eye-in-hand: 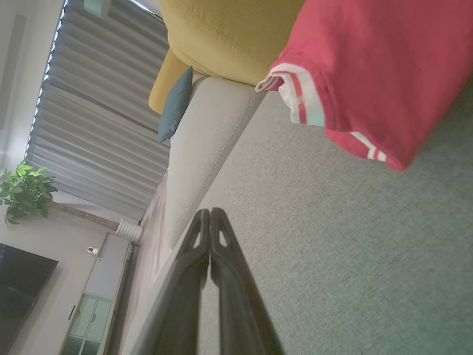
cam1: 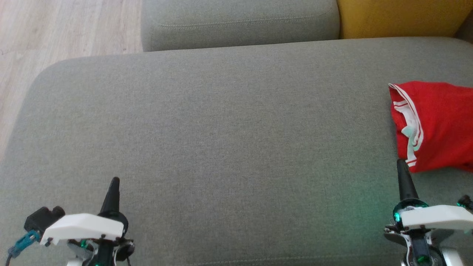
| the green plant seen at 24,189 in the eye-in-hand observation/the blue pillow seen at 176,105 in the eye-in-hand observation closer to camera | the blue pillow |
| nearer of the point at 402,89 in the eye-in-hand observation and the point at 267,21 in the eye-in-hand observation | the point at 402,89 in the eye-in-hand observation |
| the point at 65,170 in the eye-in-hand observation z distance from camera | 3.7 m |
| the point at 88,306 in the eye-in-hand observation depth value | 2.1 m |
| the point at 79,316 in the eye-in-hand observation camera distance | 2.0 m |
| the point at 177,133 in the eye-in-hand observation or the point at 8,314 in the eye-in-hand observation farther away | the point at 8,314 in the eye-in-hand observation |
